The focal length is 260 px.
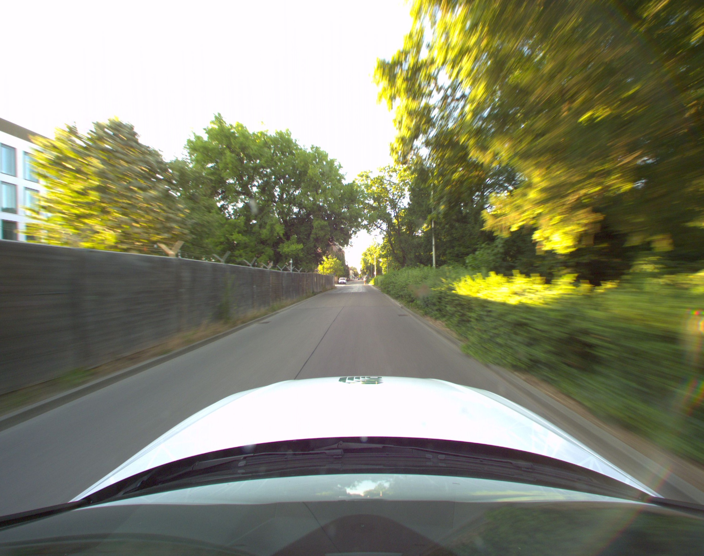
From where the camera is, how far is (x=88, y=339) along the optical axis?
457 centimetres

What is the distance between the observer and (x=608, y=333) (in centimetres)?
258

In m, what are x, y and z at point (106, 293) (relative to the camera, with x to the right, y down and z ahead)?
(-4.69, 0.31, 4.94)

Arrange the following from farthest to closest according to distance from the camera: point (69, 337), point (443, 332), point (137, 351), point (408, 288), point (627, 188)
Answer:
point (408, 288)
point (443, 332)
point (137, 351)
point (69, 337)
point (627, 188)

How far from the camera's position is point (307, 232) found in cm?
2550

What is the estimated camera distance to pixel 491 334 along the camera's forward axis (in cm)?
487

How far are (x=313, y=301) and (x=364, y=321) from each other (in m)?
10.9

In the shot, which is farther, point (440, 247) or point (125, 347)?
point (440, 247)

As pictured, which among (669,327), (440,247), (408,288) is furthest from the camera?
(440,247)

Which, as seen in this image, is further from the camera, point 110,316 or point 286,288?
point 286,288

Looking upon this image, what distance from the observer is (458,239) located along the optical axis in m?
17.6

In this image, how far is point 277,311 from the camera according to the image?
1380 centimetres

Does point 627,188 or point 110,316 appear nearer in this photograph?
point 627,188

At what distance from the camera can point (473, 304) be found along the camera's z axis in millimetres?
5714

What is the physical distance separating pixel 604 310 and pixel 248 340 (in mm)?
7368

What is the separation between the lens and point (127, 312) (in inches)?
212

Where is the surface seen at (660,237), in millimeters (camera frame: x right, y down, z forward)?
(4343, -545, 3773)

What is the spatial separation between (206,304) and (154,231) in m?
2.74

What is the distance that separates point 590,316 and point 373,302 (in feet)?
47.7

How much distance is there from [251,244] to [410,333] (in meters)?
17.4

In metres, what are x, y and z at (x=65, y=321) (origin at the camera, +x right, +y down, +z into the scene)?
(-4.75, 0.72, 4.30)

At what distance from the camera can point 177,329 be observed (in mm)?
6804

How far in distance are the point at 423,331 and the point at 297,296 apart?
13905mm
